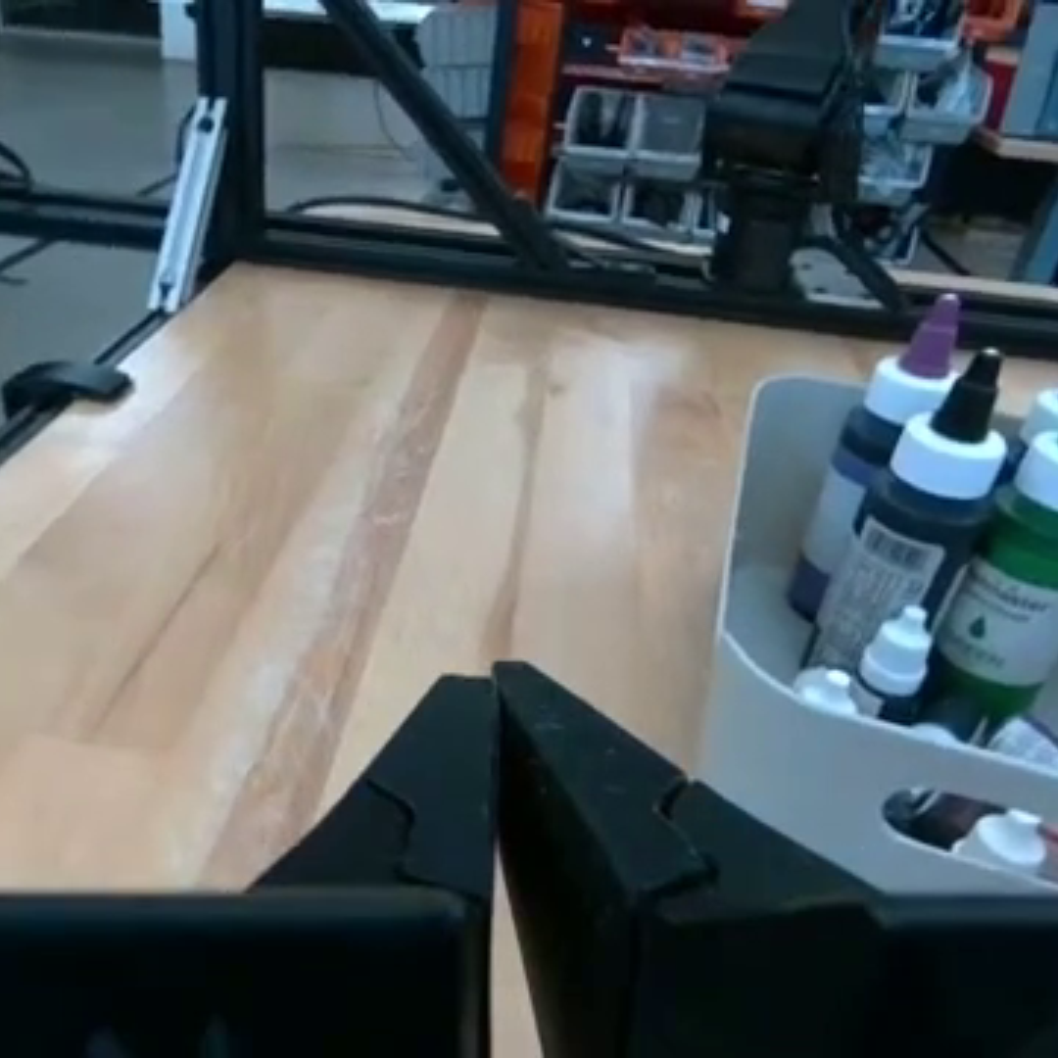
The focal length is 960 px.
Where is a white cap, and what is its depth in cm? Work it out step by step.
Location: (1003, 841)
Edges: (972, 831), (1044, 847)
Size in pixels = √((1044 - 972)² + (847 - 831)²) = 74 px
Real size ≈ 1.5 cm
Distance = focal length · real size / size in pixels = 960 · 1.5 / 74 = 19.5 cm
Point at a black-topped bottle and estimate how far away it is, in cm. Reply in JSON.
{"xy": [927, 512], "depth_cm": 27.6}
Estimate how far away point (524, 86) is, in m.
2.224
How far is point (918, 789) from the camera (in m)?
0.194
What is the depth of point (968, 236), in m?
2.496
